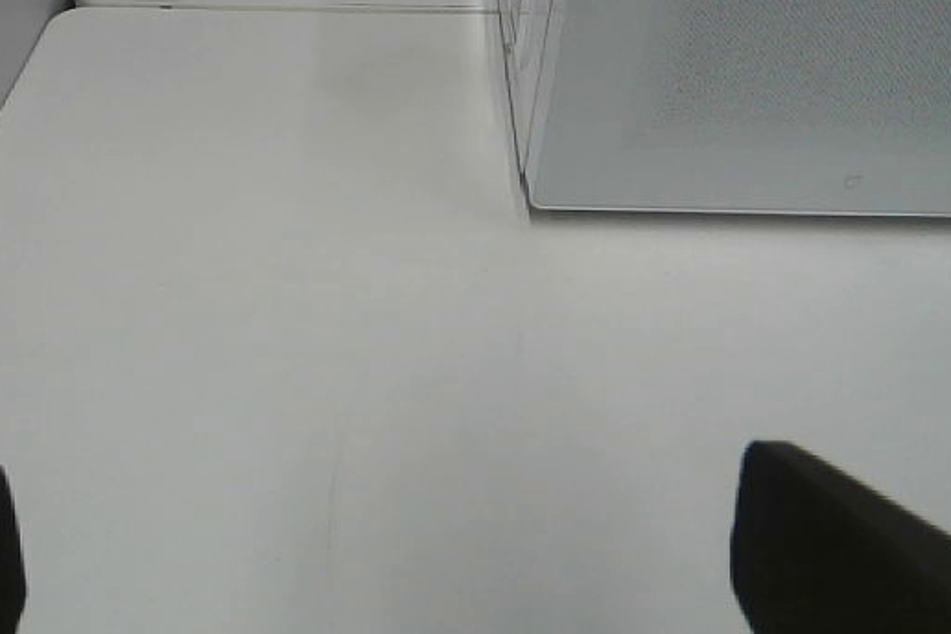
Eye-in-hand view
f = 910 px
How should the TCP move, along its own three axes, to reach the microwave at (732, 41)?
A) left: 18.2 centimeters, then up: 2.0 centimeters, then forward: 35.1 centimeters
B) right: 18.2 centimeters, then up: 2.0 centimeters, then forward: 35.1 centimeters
B) right: 18.2 centimeters, then up: 2.0 centimeters, then forward: 35.1 centimeters
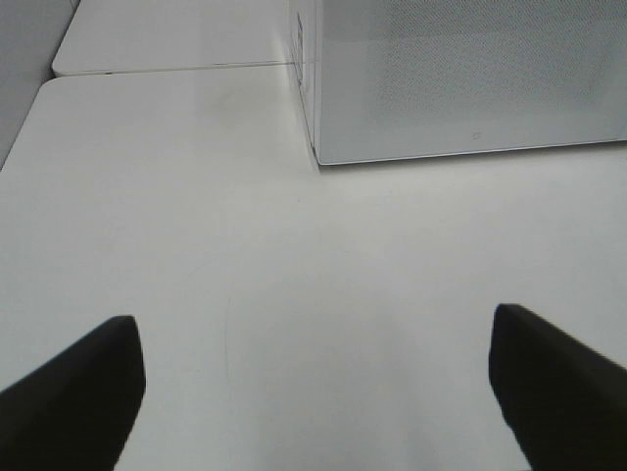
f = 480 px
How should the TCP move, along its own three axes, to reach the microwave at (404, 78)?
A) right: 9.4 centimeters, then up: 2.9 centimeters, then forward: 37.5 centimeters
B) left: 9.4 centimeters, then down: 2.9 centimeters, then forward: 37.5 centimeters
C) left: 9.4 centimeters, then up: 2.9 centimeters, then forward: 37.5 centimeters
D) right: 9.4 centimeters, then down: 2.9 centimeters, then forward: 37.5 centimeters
A) right: 9.4 centimeters, then up: 2.9 centimeters, then forward: 37.5 centimeters
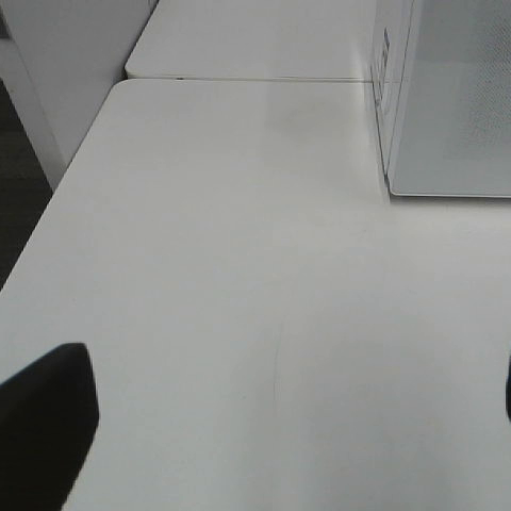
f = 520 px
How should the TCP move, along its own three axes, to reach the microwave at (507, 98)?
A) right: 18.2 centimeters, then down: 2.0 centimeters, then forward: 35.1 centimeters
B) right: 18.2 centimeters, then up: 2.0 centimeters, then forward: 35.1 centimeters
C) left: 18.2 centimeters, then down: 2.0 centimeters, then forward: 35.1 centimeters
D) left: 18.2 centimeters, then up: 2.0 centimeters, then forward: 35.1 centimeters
B) right: 18.2 centimeters, then up: 2.0 centimeters, then forward: 35.1 centimeters
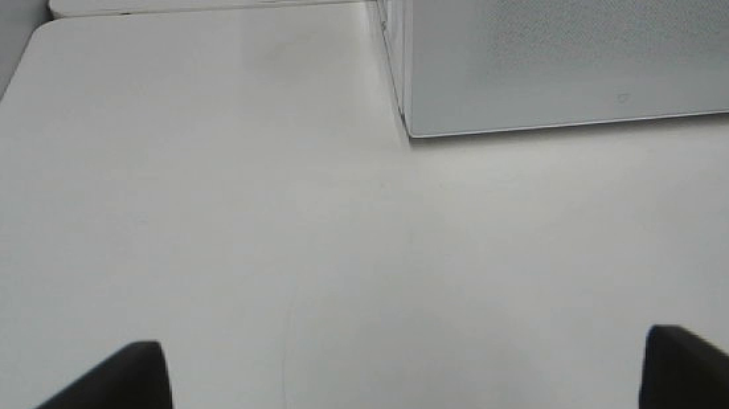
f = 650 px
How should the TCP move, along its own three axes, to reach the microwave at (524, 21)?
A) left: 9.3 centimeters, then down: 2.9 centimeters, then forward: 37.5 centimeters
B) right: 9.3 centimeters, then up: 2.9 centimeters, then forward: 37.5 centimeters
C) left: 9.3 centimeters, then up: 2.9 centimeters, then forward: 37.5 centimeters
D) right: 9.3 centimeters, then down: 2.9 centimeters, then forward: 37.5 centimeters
B) right: 9.3 centimeters, then up: 2.9 centimeters, then forward: 37.5 centimeters
